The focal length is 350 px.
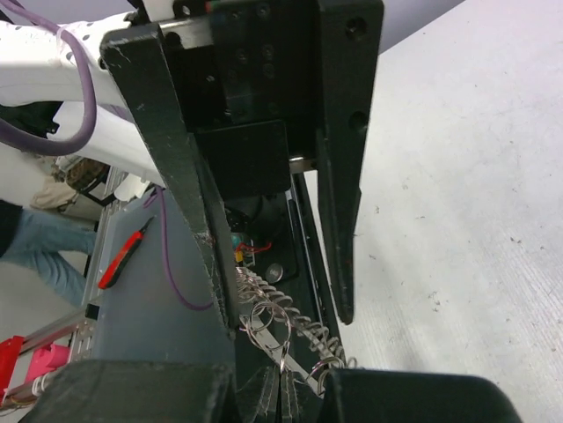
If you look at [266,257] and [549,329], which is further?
[266,257]

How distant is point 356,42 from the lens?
0.109 meters

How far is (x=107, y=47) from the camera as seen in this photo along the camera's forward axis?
10.5 centimetres

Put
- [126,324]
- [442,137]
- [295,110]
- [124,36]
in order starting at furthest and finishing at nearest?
[126,324]
[442,137]
[295,110]
[124,36]

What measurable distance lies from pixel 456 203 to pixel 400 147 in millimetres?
120

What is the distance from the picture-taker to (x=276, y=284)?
19.36 inches

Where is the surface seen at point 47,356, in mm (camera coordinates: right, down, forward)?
(-487, 305, 716)

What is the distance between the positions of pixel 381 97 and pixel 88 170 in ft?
4.632

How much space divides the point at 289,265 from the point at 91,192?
1.419 metres

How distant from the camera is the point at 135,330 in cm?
62.5

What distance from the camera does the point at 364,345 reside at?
0.390m

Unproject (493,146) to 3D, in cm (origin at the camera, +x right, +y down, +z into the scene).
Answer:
(25.2, -7.5, 40.4)

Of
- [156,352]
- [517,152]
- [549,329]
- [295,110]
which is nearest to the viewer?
[295,110]

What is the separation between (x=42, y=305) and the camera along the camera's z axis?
2.082 m

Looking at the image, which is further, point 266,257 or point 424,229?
point 266,257

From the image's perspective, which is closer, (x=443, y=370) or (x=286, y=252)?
(x=443, y=370)

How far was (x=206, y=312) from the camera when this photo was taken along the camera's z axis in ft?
1.786

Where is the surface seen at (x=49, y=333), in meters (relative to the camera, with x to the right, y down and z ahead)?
(-0.503, 0.269, 0.749)

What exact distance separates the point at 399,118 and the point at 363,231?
0.182m

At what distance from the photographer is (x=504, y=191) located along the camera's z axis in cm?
37.5

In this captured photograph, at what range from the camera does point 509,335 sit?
0.316 metres

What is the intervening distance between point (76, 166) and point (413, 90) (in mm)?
1532

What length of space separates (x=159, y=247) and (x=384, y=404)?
711mm
